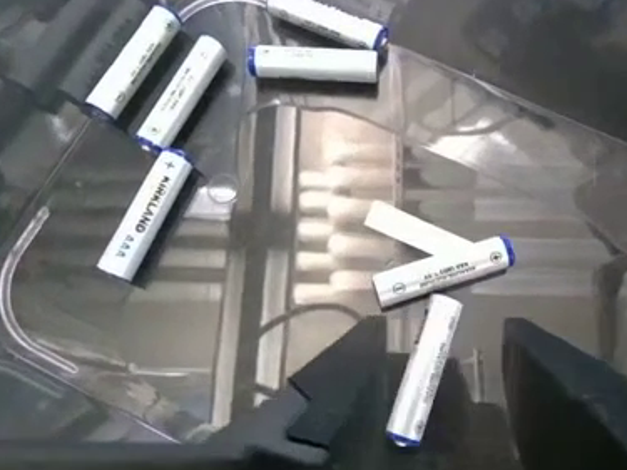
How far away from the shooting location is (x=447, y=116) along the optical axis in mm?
184

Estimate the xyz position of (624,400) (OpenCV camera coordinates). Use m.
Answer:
(0.040, 0.021, 0.064)

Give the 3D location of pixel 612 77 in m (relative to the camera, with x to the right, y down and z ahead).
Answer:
(0.107, -0.057, 0.181)

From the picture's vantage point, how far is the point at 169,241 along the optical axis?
0.596 feet

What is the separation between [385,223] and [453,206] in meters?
0.023

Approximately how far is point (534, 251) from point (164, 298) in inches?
4.63

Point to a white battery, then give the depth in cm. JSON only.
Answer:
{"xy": [423, 370], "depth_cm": 15.7}

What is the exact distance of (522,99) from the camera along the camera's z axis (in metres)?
0.182

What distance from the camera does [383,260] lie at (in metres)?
0.171

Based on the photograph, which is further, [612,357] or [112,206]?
[112,206]

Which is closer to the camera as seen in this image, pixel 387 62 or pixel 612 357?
pixel 612 357

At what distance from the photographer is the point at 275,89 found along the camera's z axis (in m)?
0.193

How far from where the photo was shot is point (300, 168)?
0.184m

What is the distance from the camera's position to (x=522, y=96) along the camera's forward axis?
182mm

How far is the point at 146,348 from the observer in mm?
173

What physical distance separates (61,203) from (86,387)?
0.061m
